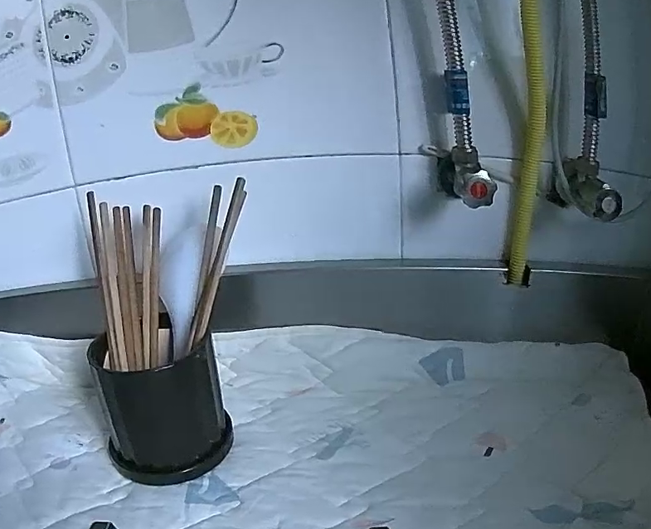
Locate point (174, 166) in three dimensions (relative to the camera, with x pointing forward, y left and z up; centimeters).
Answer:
(49.0, 14.6, 10.3)

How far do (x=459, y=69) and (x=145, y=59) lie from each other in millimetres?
289

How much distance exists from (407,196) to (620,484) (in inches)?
12.93

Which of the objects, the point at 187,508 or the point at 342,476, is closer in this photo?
the point at 187,508

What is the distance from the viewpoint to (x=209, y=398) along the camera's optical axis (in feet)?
1.267

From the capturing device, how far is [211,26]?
0.444 m

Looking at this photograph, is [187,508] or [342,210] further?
[342,210]

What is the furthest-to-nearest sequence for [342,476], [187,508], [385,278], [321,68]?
1. [385,278]
2. [321,68]
3. [342,476]
4. [187,508]

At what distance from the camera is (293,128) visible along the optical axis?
0.482 meters

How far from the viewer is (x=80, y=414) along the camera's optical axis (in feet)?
1.511

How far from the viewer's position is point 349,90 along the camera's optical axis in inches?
18.48

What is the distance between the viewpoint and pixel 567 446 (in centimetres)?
39.3

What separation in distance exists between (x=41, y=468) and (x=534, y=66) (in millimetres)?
583

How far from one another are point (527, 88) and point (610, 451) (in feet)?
1.127

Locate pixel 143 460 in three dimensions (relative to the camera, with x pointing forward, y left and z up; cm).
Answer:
(37.1, 14.7, -15.7)

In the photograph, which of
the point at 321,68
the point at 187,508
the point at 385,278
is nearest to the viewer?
the point at 187,508

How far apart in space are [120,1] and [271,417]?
43.9cm

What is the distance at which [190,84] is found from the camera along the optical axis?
0.463 meters

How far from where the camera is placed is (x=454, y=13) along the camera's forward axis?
0.405m

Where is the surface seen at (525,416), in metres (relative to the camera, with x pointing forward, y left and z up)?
(0.436, -0.191, -0.130)

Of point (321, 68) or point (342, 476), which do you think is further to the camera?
point (321, 68)

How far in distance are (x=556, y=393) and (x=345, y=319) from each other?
229mm

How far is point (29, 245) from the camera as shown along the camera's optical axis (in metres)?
0.512
